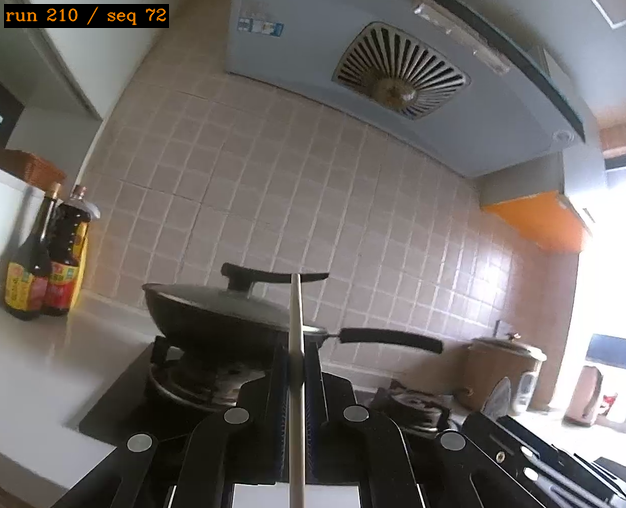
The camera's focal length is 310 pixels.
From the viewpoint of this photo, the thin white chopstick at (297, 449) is 0.10 metres away.
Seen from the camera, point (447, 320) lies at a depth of 0.95 metres.
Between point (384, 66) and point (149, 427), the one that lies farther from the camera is point (384, 66).
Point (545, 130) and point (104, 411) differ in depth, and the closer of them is point (104, 411).
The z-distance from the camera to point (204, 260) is 0.74 metres.
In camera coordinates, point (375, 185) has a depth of 0.89 metres.
